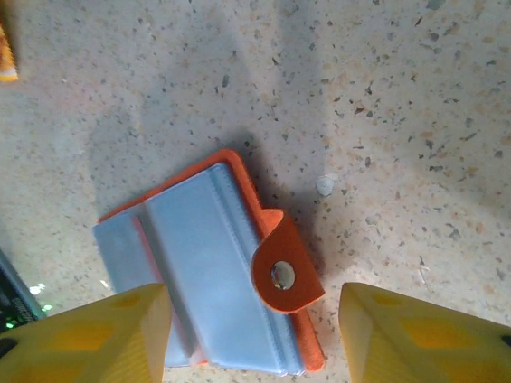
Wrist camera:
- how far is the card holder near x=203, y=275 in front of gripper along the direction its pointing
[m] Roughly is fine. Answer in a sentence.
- For the fingertips to be even with the card holder near x=203, y=275, the arm must advance 0.06 m.
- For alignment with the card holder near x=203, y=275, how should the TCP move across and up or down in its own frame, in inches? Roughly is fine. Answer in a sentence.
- The in-plane displacement from the gripper axis to the card holder near x=203, y=275 amounts to 1 in left and 2 in down.
